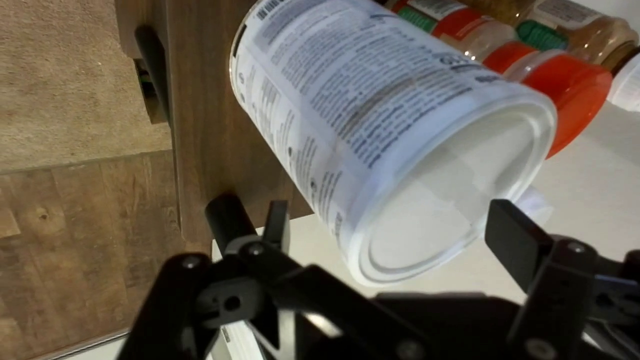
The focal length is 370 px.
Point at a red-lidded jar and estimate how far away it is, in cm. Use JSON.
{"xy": [574, 90], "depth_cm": 16.0}
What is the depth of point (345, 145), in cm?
13.4
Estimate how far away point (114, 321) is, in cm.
218.9
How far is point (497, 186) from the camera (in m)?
0.169
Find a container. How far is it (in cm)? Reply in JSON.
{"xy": [360, 95], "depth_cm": 13.6}
